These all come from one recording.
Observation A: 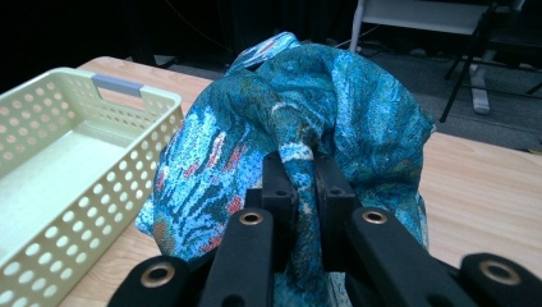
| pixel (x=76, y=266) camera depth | 244 millimeters |
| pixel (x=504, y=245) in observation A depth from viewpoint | 272 millimeters |
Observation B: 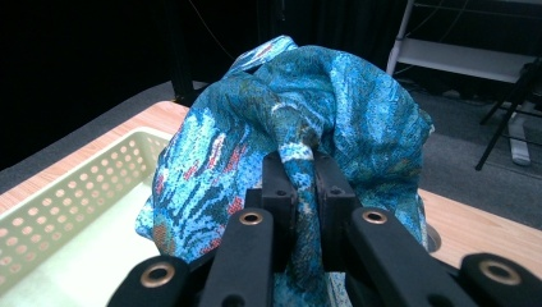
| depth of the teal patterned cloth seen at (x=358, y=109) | 117 millimeters |
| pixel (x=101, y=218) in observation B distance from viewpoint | 379 millimeters |
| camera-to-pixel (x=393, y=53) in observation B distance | 1732 millimeters |
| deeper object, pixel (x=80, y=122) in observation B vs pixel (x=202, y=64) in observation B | pixel (x=202, y=64) in observation B |
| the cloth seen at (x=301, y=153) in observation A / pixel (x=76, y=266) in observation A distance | 260 millimeters |
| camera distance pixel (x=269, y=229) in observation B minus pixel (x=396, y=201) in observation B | -62 millimeters |
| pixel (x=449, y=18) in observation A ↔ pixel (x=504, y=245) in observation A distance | 1778 millimeters |
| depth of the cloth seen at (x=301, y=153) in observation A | 87 millimeters |
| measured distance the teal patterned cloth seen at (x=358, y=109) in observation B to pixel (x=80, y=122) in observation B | 1726 millimeters |
